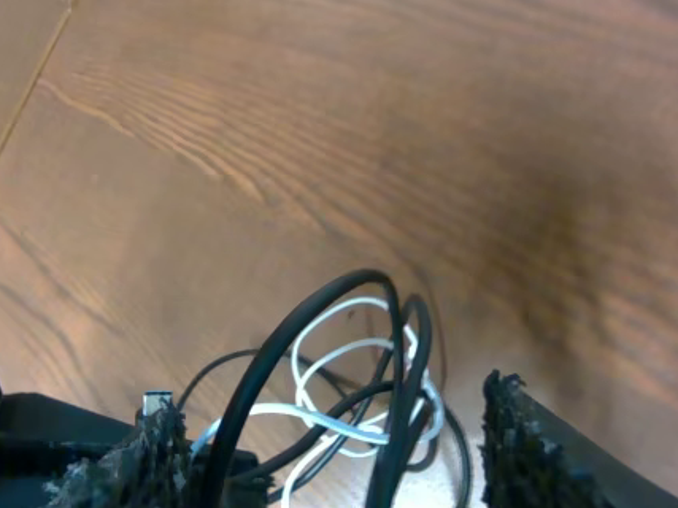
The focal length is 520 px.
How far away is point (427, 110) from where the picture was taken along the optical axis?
0.40 m

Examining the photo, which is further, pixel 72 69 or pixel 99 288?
pixel 72 69

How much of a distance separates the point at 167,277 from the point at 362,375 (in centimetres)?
23.1

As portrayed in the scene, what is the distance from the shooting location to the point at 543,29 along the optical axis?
1.210 ft

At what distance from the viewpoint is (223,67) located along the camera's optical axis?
1.744 ft

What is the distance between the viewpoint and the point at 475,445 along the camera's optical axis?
7.8 cm

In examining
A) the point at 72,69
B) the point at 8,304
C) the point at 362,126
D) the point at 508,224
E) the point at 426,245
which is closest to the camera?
the point at 508,224

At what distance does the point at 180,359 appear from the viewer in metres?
0.46

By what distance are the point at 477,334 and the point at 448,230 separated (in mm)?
75

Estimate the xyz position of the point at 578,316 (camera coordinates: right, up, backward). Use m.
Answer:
(0.143, -0.038, -0.312)

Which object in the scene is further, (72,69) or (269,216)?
(72,69)

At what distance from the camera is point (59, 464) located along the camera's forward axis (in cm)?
14.7

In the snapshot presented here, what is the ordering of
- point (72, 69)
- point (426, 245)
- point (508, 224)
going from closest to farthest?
point (508, 224)
point (426, 245)
point (72, 69)

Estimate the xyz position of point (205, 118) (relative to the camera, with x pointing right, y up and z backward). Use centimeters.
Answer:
(-13.7, 14.0, -52.5)

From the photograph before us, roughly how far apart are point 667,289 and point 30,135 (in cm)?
76.2

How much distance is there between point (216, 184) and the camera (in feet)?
1.61

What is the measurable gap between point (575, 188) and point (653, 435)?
0.15 metres

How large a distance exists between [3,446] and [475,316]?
0.27 m

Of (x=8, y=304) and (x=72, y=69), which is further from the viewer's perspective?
(x=72, y=69)

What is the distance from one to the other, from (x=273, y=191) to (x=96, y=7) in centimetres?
46.9

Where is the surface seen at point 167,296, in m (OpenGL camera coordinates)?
(-0.165, -0.040, -0.489)

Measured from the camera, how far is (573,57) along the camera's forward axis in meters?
0.35

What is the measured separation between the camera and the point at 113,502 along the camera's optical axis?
0.200ft
